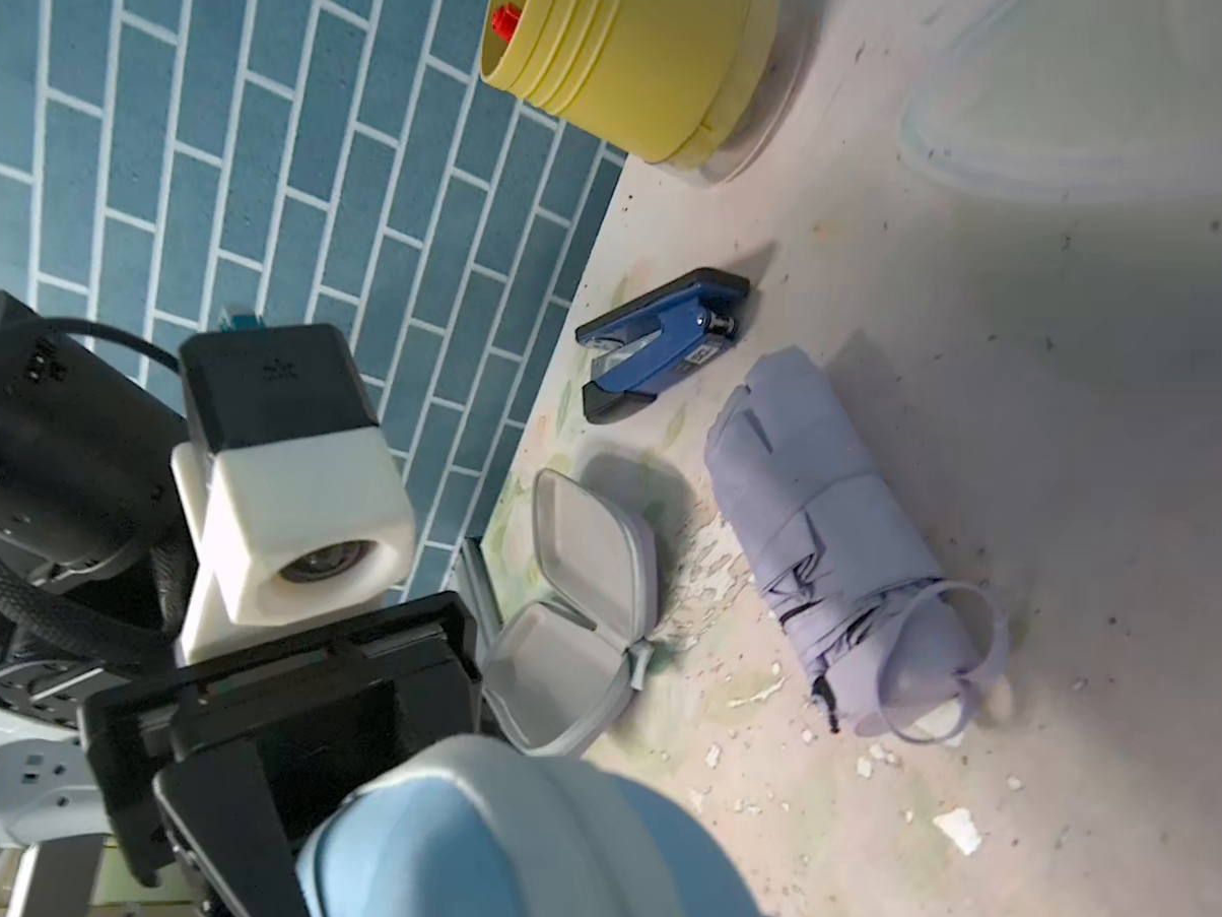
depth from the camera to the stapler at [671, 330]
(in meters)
About 0.412 m
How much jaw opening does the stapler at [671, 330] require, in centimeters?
About 5.2 cm
